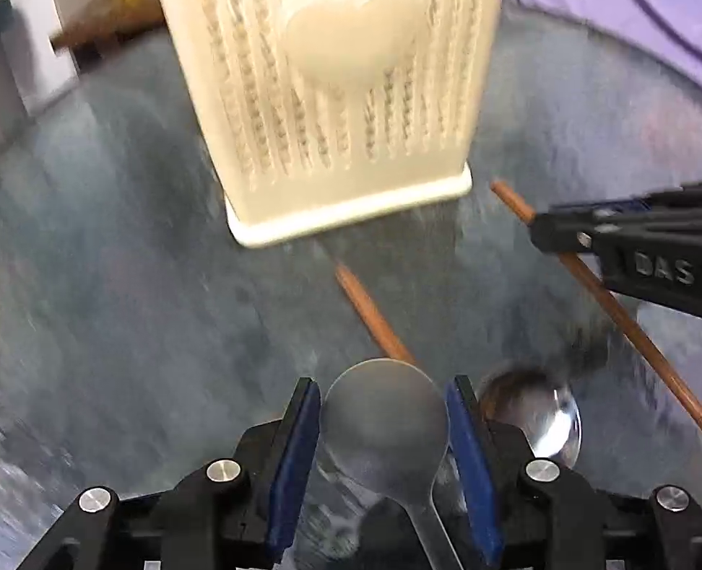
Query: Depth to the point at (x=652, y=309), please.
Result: 18.4cm
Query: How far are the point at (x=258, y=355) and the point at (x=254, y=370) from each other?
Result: 0.7cm
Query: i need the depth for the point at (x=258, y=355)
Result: 18.7cm
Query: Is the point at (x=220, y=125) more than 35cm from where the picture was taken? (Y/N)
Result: N
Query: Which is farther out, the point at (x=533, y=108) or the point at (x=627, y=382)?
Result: The point at (x=533, y=108)
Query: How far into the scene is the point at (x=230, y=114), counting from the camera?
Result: 16.1cm
